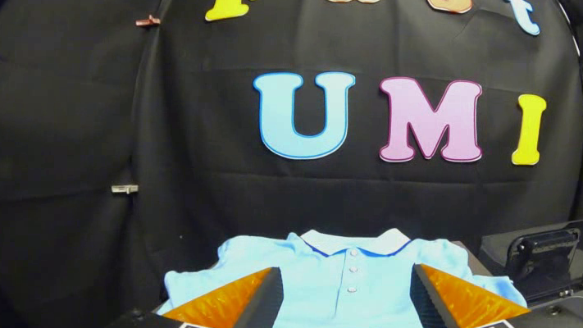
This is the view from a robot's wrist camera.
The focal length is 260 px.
- Tell me the distance between the camera and the spot at (364, 93).
[A] 14.2in
[B] 68.4in
[C] 31.2in
- [C]
- So how far is the spot at (337, 157) from the spot at (364, 93)?
[A] 9.8in
[B] 6.7in
- [A]
- What's the depth of the spot at (397, 137) in this frame?
[A] 31.4in
[B] 16.6in
- [A]
- Need depth of the spot at (337, 157) from the camera.
[A] 22.7in
[B] 33.0in
[C] 15.6in
- [B]
- How far does the spot at (171, 178) lie from the point of view of this shot?
[A] 35.8in
[B] 17.4in
- [A]
- How far is the spot at (458, 238) from me, looking through this camera?
[A] 31.6in
[B] 18.0in
- [A]
- Find which of the spot at (178, 195) and the spot at (346, 63) lies farther from the camera.
[A] the spot at (346, 63)
[B] the spot at (178, 195)
- [B]
